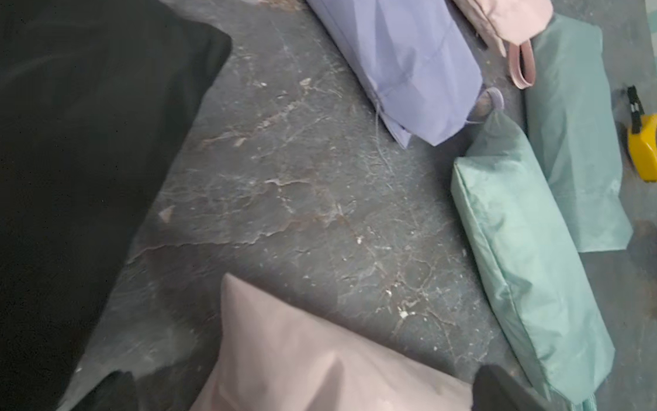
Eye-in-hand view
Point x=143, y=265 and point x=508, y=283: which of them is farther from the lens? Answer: Point x=508, y=283
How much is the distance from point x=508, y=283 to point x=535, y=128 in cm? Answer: ~13.2 cm
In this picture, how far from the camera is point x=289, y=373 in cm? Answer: ~12.7 cm
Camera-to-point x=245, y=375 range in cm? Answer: ~12.8 cm
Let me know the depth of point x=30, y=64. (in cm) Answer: ~9.1 cm
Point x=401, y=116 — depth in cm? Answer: ~19.5 cm
